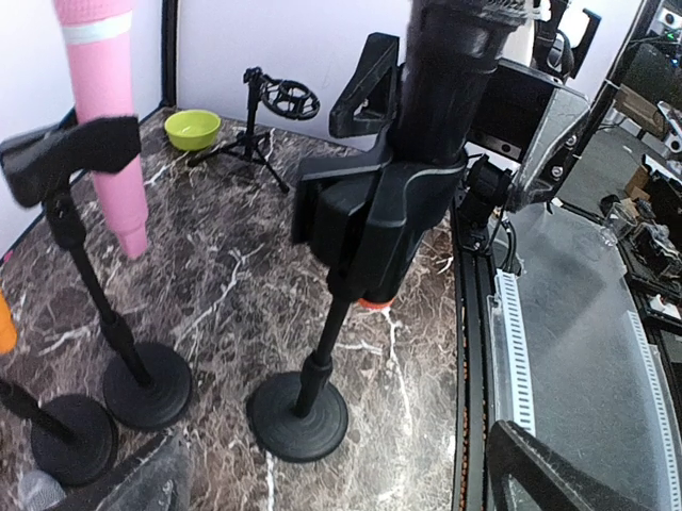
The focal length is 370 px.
(1) Judged from the camera's view, is the sentence 'the pink microphone is not on the gripper's right' false or true?
Solution: True
(2) Going to the pink microphone and then back again, does the gripper move rightward first, in the camera's view?
Solution: No
